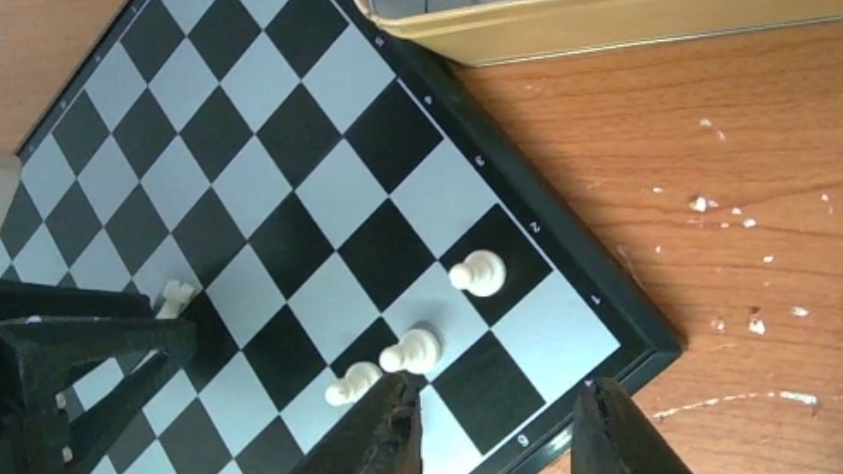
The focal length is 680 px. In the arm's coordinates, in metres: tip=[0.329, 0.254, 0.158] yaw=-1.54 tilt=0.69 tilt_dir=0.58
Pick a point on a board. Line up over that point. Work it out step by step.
Board: pixel (247, 145)
Spot straight below the gripper: (677, 308)
Error right in the image ≈ -0.173 m
Error up in the image ≈ 0.064 m
Image right, in the arm's axes = (cos(yaw), sin(yaw)) = (cos(-1.54), sin(-1.54)) = (0.031, -1.000)
Image up, in the arm's axes = (-sin(yaw), cos(yaw)) = (1.000, 0.031)
Move = error right × image right + error up × image up = -0.173 × (0.031, -1.000) + 0.064 × (1.000, 0.031) = (0.059, 0.175) m
Target = tip + move = (0.329, 0.254) + (0.059, 0.175) = (0.388, 0.429) m
Distance to move = √(0.059² + 0.175²) = 0.185 m
Lined up before moving (within 0.02 m)? 0.185 ≥ 0.02, so no
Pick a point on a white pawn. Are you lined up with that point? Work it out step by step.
White pawn: pixel (481, 274)
Spot straight below the gripper: (677, 308)
Error right in the image ≈ -0.061 m
Error up in the image ≈ 0.012 m
Image right, in the arm's axes = (cos(yaw), sin(yaw)) = (cos(-1.54), sin(-1.54)) = (0.031, -1.000)
Image up, in the arm's axes = (-sin(yaw), cos(yaw)) = (1.000, 0.031)
Move = error right × image right + error up × image up = -0.061 × (0.031, -1.000) + 0.012 × (1.000, 0.031) = (0.010, 0.061) m
Target = tip + move = (0.329, 0.254) + (0.010, 0.061) = (0.339, 0.315) m
Distance to move = √(0.010² + 0.061²) = 0.062 m
Lined up (within 0.02 m)? 0.062 ≥ 0.02, so no
